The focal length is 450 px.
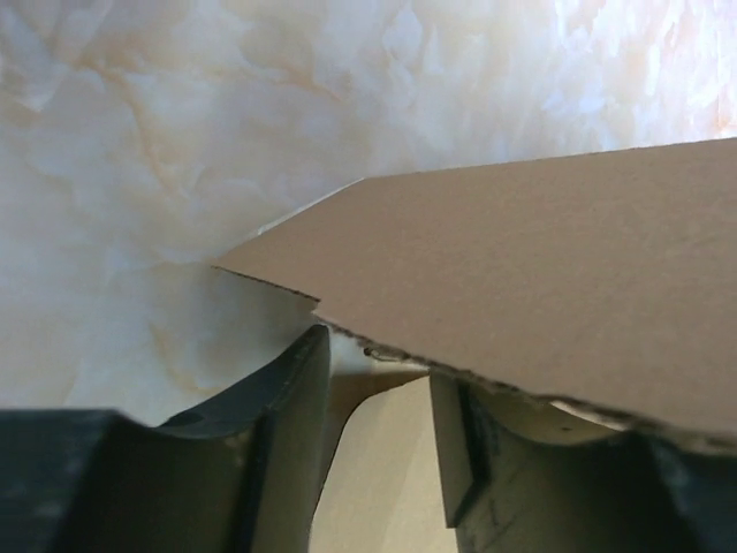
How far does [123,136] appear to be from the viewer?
10.5cm

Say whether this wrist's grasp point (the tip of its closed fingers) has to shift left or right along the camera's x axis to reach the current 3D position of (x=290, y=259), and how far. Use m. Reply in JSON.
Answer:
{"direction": "left", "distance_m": 0.021}

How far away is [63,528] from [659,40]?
12.35 inches

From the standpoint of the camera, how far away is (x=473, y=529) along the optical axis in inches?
3.03

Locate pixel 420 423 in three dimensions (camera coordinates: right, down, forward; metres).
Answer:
(0.020, 0.063, 0.193)

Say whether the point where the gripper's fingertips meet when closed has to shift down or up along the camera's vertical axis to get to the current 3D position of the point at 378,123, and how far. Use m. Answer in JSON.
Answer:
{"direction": "up", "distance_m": 0.069}

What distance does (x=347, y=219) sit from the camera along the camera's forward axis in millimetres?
118

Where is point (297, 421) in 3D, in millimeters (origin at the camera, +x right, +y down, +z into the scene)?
(-15, 29, 91)

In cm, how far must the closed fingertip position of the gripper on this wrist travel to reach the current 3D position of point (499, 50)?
11.9

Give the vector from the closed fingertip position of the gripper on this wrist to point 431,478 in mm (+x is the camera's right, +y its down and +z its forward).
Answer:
(25, 74, 57)

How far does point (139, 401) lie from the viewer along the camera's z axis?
0.396ft

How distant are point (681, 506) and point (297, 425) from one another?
7.2 centimetres

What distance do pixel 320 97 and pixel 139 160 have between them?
5.4 centimetres

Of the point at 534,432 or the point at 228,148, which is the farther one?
the point at 228,148

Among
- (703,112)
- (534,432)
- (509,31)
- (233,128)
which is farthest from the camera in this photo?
(703,112)

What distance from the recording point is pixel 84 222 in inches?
4.10

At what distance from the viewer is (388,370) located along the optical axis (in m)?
0.17

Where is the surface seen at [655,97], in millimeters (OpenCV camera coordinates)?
(161, -103, 255)

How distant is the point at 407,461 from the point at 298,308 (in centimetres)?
9.3

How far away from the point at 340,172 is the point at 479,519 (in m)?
0.10

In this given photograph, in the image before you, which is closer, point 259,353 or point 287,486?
point 287,486

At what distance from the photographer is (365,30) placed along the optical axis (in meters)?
0.14

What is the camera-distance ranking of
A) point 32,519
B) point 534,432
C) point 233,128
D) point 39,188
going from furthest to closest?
point 233,128 → point 39,188 → point 534,432 → point 32,519

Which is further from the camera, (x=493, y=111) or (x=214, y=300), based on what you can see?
(x=493, y=111)

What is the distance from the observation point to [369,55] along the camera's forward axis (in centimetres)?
13.9

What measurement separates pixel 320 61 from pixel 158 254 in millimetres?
71

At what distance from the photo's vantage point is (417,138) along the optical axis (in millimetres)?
158
